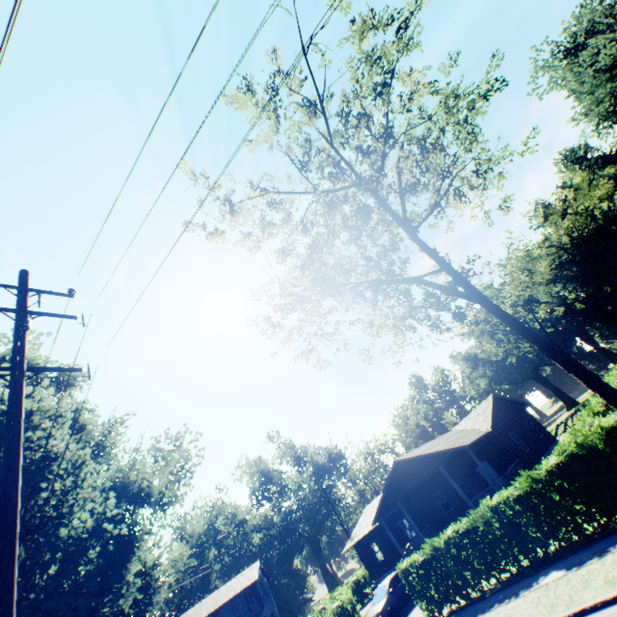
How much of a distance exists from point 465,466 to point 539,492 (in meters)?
16.6

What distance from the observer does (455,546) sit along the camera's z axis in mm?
12719

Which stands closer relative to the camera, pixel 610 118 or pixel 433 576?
pixel 433 576

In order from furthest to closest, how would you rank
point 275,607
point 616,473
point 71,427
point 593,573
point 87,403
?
point 275,607, point 87,403, point 71,427, point 616,473, point 593,573

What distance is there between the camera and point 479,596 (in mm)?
12305

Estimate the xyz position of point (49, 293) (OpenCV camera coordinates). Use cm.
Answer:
(-645, -37, 769)

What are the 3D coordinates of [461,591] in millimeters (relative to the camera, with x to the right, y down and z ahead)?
(6017, 11142, 12148)

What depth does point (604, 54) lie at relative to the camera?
3541 centimetres

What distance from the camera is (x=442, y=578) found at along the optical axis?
12.8 meters

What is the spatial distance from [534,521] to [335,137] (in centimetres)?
1911

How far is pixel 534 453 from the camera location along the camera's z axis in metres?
24.4

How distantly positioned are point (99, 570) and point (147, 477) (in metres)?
5.22

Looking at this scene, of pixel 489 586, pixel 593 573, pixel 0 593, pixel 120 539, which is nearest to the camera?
pixel 0 593

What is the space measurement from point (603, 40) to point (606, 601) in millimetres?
50575

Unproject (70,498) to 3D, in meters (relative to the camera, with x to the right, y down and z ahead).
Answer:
(-11.30, 9.06, 14.67)

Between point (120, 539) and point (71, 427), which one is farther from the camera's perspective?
point (71, 427)

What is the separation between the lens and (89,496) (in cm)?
1445

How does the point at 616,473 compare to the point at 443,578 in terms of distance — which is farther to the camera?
the point at 443,578

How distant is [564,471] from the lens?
407 inches

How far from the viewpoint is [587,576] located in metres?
8.05

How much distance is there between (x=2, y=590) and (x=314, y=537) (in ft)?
289

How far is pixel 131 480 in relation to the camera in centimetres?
2111

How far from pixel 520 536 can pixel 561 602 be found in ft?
12.0
